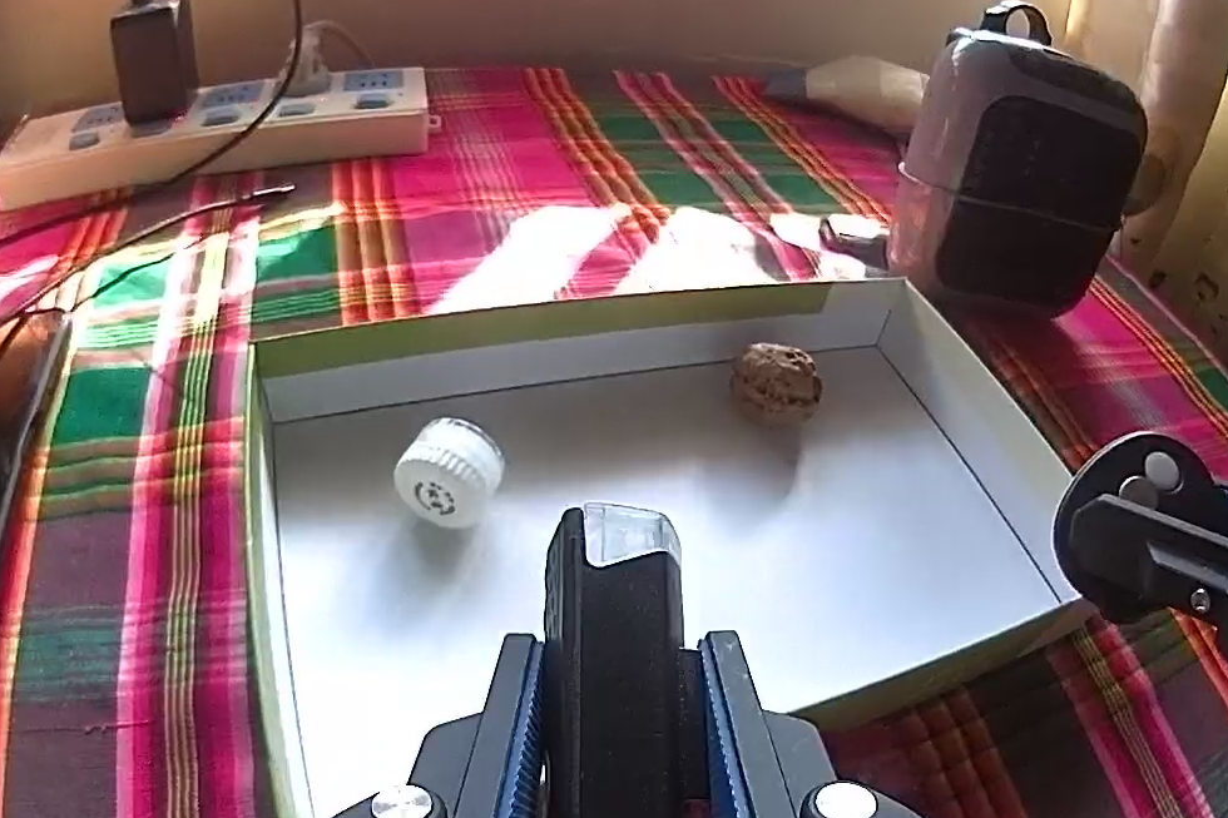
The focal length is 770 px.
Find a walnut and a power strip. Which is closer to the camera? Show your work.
Walnut: pixel (776, 385), depth: about 24.8 cm
Power strip: pixel (365, 113), depth: about 35.3 cm
Comparison: 24.8 < 35.3
Answer: walnut
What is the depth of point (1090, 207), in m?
0.292
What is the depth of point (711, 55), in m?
0.536
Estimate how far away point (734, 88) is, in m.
0.516
